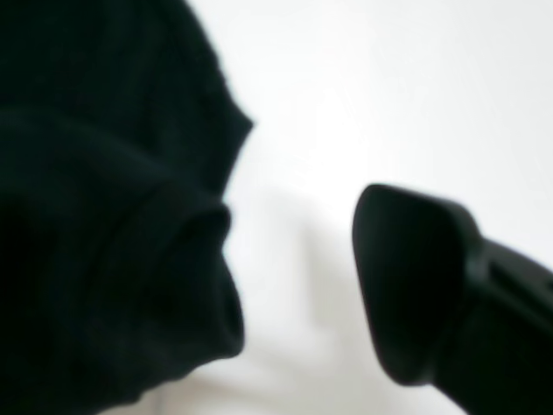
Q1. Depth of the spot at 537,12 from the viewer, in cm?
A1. approx. 17.0 cm

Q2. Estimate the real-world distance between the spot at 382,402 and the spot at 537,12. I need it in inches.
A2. approx. 5.1 in

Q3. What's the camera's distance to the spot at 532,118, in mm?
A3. approx. 166 mm

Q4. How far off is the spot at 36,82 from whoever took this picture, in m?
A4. approx. 0.209 m

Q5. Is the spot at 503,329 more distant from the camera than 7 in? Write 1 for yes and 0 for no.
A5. 0

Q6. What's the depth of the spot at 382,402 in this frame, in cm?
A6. approx. 16.1 cm

